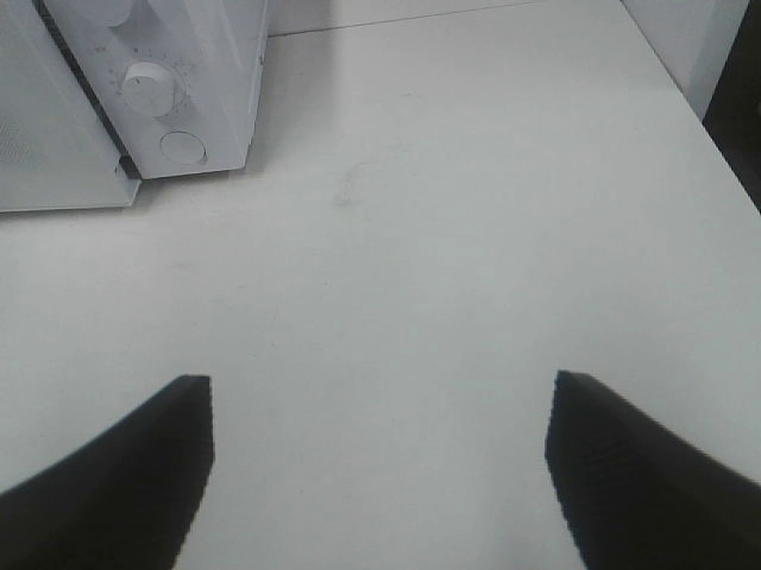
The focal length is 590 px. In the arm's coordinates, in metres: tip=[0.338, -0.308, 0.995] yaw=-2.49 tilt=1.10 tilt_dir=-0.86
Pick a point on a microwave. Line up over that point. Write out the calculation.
Microwave: at (178, 82)
Spot straight below the gripper: below the image
Offset right in the image ~ -0.158 m
Offset up in the image ~ 0.343 m
Image right, in the arm's axes = (cos(yaw), sin(yaw)) = (cos(-2.49), sin(-2.49)) = (-0.795, -0.606)
Image up, in the arm's axes = (-sin(yaw), cos(yaw)) = (0.606, -0.795)
Move = offset right * image right + offset up * image up = -0.158 * (-0.795, -0.606) + 0.343 * (0.606, -0.795) = (0.333, -0.177) m
New position = tip + move = (0.338, -0.308) + (0.333, -0.177) = (0.671, -0.485) m
Distance to move = sqrt(0.333**2 + (-0.177)**2) = 0.377 m
Lined up before moving (within 0.02 m)? 0.377 >= 0.02, so no
